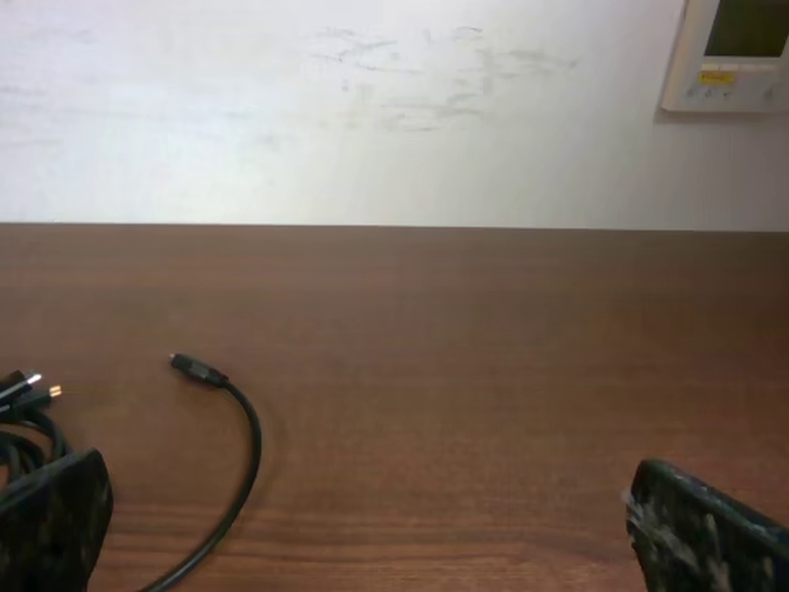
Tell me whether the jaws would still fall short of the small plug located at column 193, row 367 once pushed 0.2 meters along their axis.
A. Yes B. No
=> A
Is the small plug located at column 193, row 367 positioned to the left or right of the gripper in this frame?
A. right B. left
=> B
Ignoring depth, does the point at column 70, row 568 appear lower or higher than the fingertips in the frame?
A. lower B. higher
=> A
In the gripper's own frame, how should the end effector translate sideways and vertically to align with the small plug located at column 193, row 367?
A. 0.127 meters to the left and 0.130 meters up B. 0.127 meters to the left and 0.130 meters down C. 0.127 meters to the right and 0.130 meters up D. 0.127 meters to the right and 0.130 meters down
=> B
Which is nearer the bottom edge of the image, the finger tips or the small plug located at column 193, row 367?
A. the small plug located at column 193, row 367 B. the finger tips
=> B
